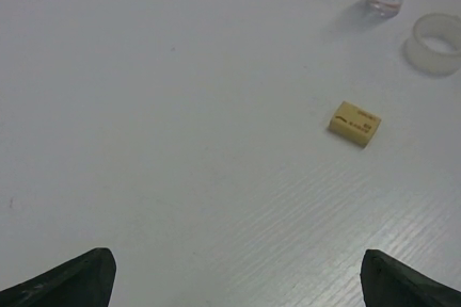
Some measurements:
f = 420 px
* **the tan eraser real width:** 0.032 m
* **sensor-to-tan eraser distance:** 0.304 m
